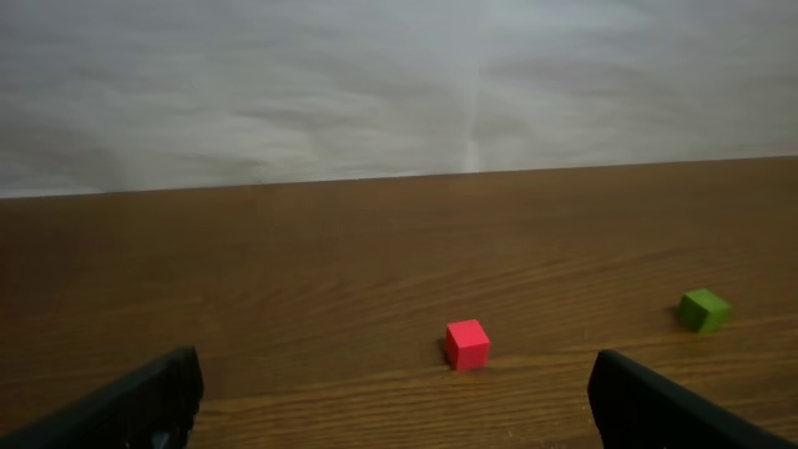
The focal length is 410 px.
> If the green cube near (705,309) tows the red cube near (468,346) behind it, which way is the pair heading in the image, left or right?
right
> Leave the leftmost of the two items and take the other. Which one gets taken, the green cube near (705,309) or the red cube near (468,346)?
the green cube
